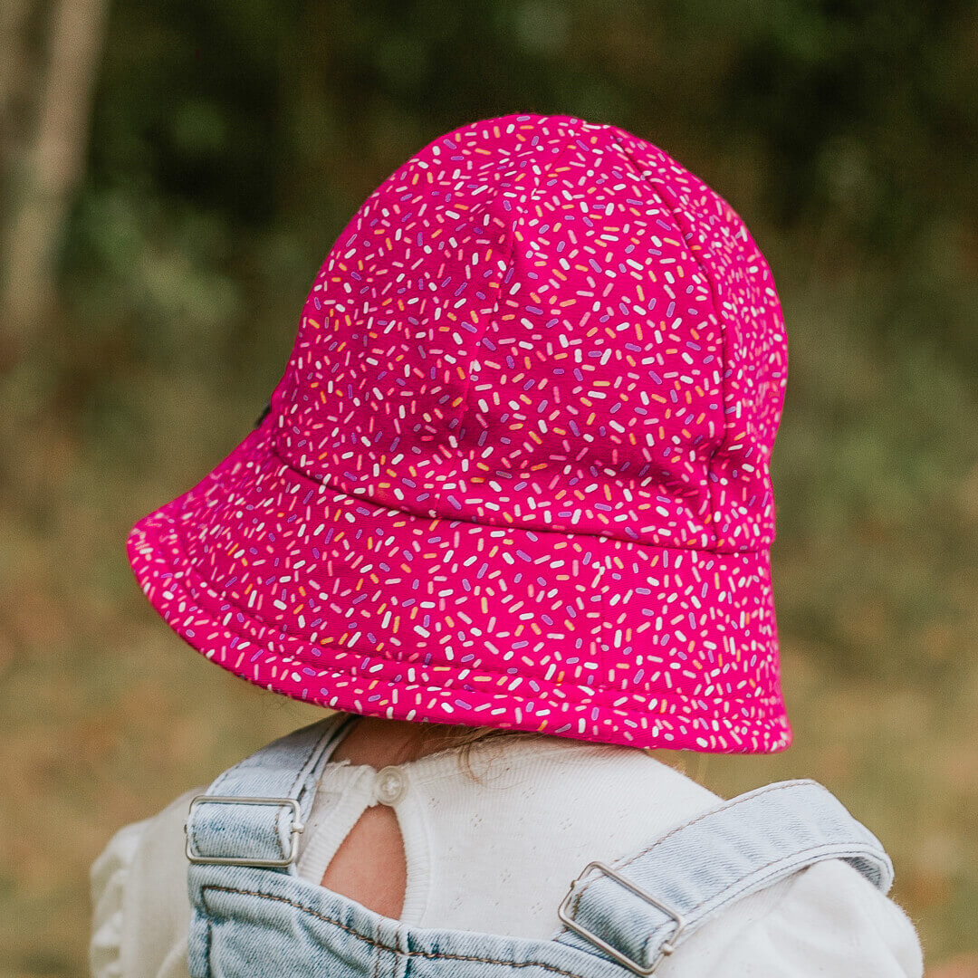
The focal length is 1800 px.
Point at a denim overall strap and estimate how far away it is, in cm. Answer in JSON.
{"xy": [261, 801], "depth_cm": 63.4}
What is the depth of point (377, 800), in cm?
63.5
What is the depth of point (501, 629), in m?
0.61
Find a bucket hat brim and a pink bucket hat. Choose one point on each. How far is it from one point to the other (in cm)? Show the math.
Bucket hat brim: at (465, 612), depth ~ 60.9 cm
Pink bucket hat: at (510, 456), depth ~ 61.7 cm
Offset across the image ~ 5.5 cm
Depth offset = 61.7 - 60.9 = 0.8 cm
Total distance = sqrt(offset across the image**2 + depth offset**2) = sqrt(5.5**2 + 0.8**2) = 5.6 cm
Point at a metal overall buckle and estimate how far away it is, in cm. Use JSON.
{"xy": [240, 858], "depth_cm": 62.7}
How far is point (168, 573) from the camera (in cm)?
67.7
